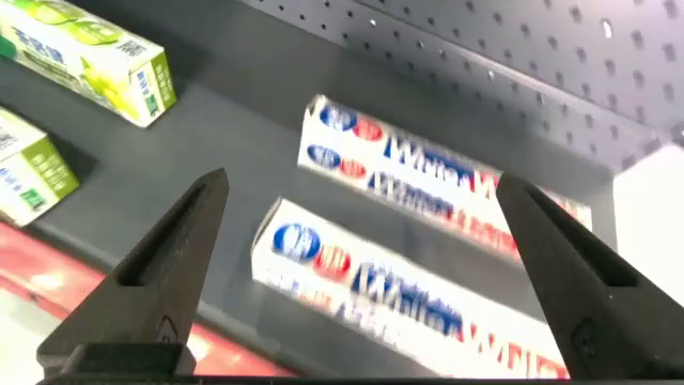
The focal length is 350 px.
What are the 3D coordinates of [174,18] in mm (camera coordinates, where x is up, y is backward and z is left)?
(172, -342, 162)

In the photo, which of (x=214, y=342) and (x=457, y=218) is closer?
(x=214, y=342)

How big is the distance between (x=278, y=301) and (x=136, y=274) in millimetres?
157

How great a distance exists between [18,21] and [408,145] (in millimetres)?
281

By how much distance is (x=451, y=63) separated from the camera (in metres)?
0.333

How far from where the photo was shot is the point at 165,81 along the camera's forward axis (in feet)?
0.859

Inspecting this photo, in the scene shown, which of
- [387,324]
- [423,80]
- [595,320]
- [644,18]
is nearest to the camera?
[595,320]

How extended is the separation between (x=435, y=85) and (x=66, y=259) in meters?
0.336

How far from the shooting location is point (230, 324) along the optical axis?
21.4 centimetres

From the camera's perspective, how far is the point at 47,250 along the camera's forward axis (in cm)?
21.2

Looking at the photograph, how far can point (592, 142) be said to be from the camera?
13.05 inches

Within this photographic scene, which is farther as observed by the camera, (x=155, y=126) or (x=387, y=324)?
(x=155, y=126)

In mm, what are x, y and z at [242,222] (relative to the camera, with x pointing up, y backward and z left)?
(-21, -246, 68)

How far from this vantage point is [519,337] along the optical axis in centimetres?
19.4

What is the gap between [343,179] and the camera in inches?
10.63

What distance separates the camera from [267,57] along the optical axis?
338 millimetres

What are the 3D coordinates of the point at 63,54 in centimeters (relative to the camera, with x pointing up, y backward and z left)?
(9.6, -24.0, 19.0)

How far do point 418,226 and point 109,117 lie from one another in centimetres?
25.1

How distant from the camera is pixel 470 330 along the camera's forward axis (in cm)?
19.2

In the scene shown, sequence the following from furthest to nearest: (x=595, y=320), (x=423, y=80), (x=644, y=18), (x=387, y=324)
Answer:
1. (x=423, y=80)
2. (x=644, y=18)
3. (x=387, y=324)
4. (x=595, y=320)

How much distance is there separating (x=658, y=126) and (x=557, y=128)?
0.248ft

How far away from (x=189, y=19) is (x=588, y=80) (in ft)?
1.223
